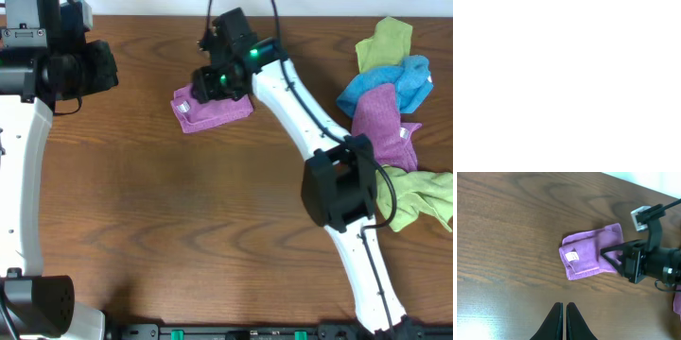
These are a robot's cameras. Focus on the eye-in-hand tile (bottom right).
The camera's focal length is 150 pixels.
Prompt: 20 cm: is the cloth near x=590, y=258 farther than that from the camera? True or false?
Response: true

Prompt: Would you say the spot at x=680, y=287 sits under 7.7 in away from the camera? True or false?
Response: false

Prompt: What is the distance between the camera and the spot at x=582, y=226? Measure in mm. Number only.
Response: 420

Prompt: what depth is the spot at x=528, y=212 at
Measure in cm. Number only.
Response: 37.2

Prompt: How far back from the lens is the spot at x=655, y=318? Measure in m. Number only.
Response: 0.476

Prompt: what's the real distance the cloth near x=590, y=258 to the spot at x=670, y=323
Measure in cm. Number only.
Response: 35.9

